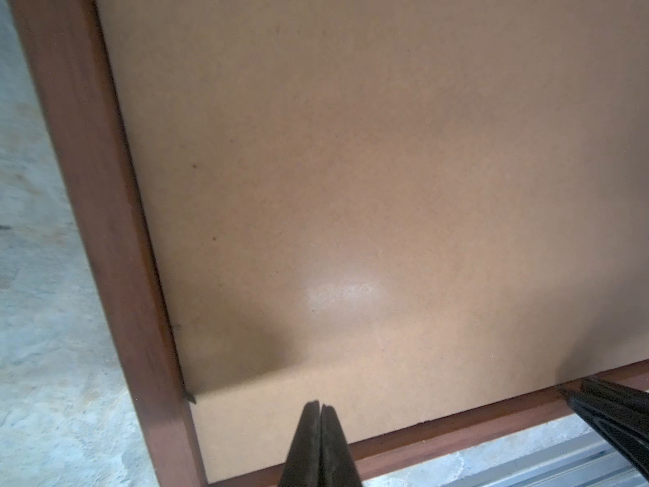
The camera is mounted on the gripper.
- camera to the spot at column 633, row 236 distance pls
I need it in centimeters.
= 14.0
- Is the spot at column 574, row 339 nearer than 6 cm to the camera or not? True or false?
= False.
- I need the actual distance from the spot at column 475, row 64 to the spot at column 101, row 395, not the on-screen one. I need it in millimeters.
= 179
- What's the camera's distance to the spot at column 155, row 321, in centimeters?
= 8.4
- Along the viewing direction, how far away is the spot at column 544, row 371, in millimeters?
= 150
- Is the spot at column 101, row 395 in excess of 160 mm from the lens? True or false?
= False.
